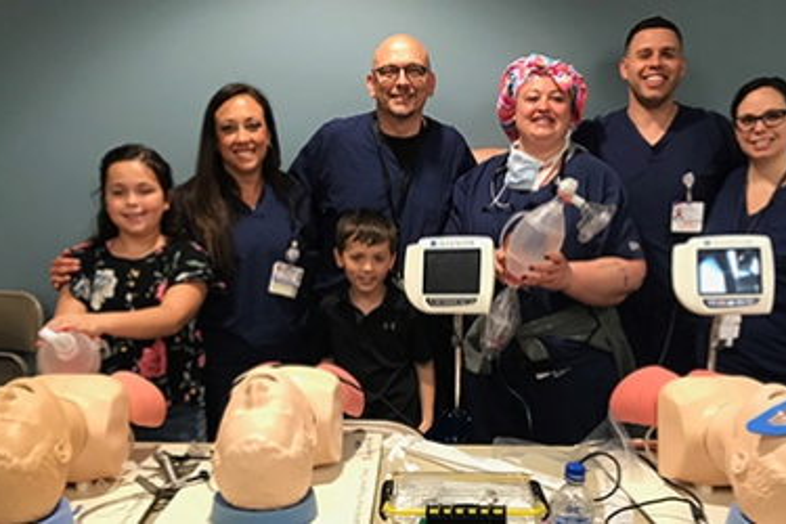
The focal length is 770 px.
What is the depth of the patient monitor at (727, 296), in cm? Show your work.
Endpoints: (712, 235), (712, 371)
Actual span ≈ 34.3 cm
Span in the image = 371 − 235 = 136 px
Depth = focal length × actual span / span in the image = 770 × 34.3 / 136 = 194.2 cm
